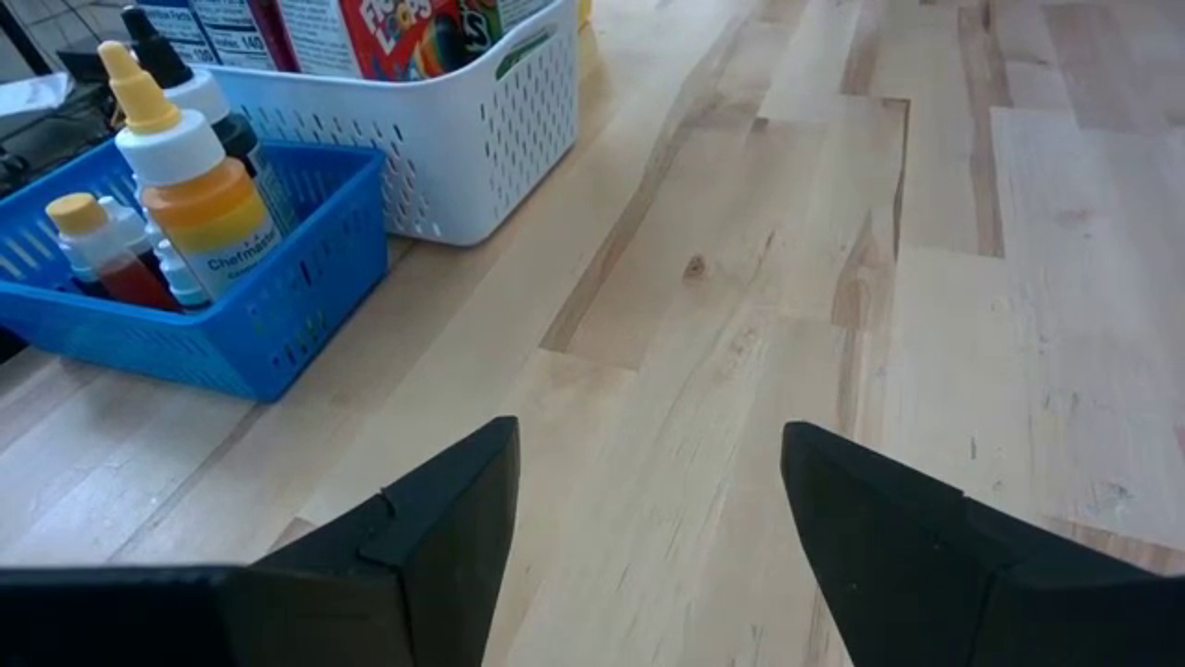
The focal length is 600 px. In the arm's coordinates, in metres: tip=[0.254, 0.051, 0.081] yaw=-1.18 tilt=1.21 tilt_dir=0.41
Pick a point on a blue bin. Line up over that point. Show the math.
Blue bin: at (236, 349)
Where the gripper would land: (649, 636)
Offset right in the image ≈ -0.138 m
Offset up in the image ≈ 0.083 m
Image right, in the arm's axes = (cos(yaw), sin(yaw)) = (cos(-1.18), sin(-1.18)) = (0.381, -0.925)
Image up, in the arm's axes = (-sin(yaw), cos(yaw)) = (0.925, 0.381)
Move = offset right × image right + offset up × image up = -0.138 × (0.381, -0.925) + 0.083 × (0.925, 0.381) = (0.024, 0.159) m
Target = tip + move = (0.254, 0.051) + (0.024, 0.159) = (0.278, 0.210) m
Length of the move = √(0.024² + 0.159²) = 0.161 m
Lined up already (within 0.02 m)? 0.161 ≥ 0.02, so no
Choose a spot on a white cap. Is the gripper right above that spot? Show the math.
White cap: at (171, 156)
Where the gripper would land: (649, 636)
Offset right in the image ≈ -0.149 m
Offset up in the image ≈ 0.113 m
Image right, in the arm's axes = (cos(yaw), sin(yaw)) = (cos(-1.18), sin(-1.18)) = (0.381, -0.925)
Image up, in the arm's axes = (-sin(yaw), cos(yaw)) = (0.925, 0.381)
Move = offset right × image right + offset up × image up = -0.149 × (0.381, -0.925) + 0.113 × (0.925, 0.381) = (0.048, 0.181) m
Target = tip + move = (0.254, 0.051) + (0.048, 0.181) = (0.302, 0.232) m
Length of the move = √(0.048² + 0.181²) = 0.187 m
Lined up (within 0.02 m)? 0.187 ≥ 0.02, so no
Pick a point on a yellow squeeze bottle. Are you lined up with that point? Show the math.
Yellow squeeze bottle: at (199, 197)
Where the gripper would land: (649, 636)
Offset right in the image ≈ -0.146 m
Offset up in the image ≈ 0.112 m
Image right, in the arm's axes = (cos(yaw), sin(yaw)) = (cos(-1.18), sin(-1.18)) = (0.381, -0.925)
Image up, in the arm's axes = (-sin(yaw), cos(yaw)) = (0.925, 0.381)
Move = offset right × image right + offset up × image up = -0.146 × (0.381, -0.925) + 0.112 × (0.925, 0.381) = (0.048, 0.178) m
Target = tip + move = (0.254, 0.051) + (0.048, 0.178) = (0.302, 0.229) m
Length of the move = √(0.048² + 0.178²) = 0.184 m
Lined up (within 0.02 m)? 0.184 ≥ 0.02, so no
